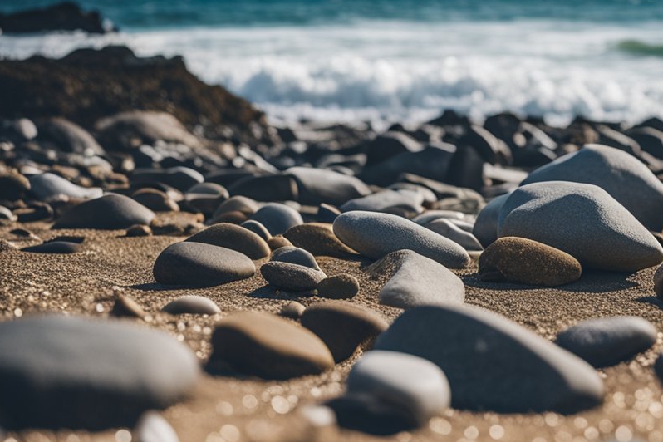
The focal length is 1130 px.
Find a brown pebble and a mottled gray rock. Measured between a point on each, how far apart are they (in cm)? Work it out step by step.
Brown pebble: at (268, 347), depth ≈ 47.8 cm
Mottled gray rock: at (494, 360), depth ≈ 46.4 cm
Difference across the image ≈ 9.5 cm
Depth difference = 47.8 - 46.4 = 1.4 cm
Straight-line distance = √(difference across the image² + depth difference²) = √(9.5² + 1.4²) = 9.6 cm
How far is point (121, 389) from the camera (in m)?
0.407
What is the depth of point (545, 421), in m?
0.445
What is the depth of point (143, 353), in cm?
42.0
